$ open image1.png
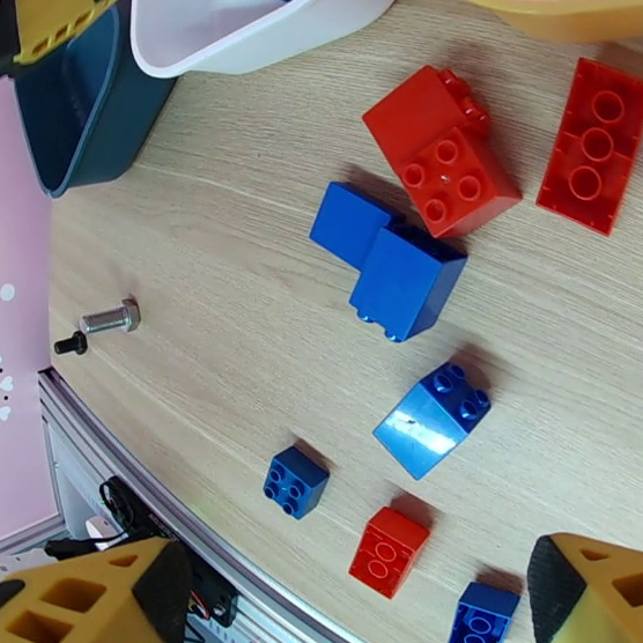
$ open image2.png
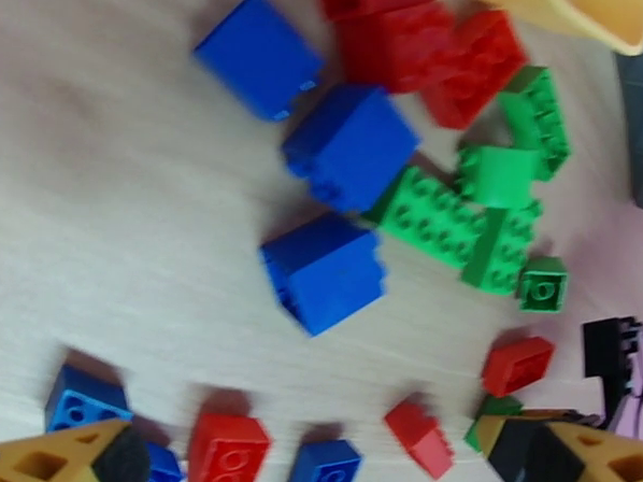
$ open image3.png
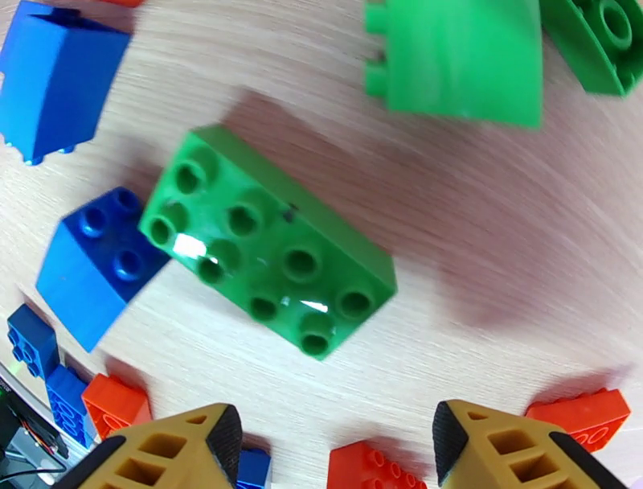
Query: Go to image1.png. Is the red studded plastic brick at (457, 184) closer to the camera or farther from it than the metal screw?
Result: Closer.
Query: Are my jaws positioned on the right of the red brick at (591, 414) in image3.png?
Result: No.
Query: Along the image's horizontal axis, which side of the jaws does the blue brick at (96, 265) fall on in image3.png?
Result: Left.
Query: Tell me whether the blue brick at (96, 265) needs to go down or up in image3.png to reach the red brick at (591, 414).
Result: Down.
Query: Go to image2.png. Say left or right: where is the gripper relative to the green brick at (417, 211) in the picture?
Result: Left.
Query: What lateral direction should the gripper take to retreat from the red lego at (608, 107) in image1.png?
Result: Left.
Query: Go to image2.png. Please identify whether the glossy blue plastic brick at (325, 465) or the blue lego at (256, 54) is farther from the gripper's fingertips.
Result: The glossy blue plastic brick.
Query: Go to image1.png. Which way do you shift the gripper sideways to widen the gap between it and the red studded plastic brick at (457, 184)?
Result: Left.
